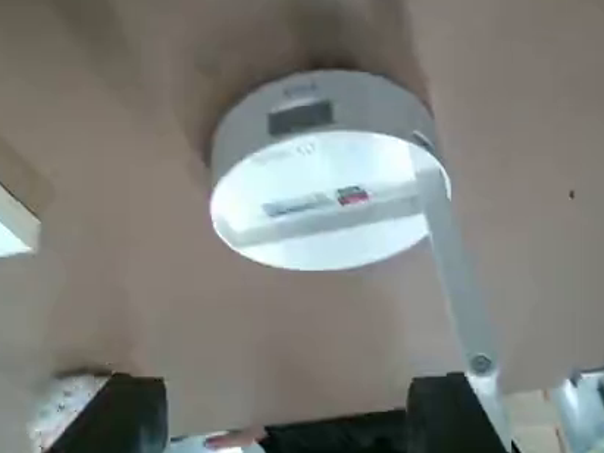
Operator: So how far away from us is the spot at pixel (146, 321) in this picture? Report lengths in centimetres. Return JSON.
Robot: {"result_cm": 44.9}
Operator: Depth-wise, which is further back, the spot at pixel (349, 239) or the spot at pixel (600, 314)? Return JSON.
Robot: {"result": "spot at pixel (600, 314)"}
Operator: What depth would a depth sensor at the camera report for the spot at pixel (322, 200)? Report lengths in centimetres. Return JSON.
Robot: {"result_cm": 28.4}
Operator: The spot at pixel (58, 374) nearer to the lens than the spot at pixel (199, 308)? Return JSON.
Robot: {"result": false}
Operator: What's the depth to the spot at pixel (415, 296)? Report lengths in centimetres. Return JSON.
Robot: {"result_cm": 44.8}
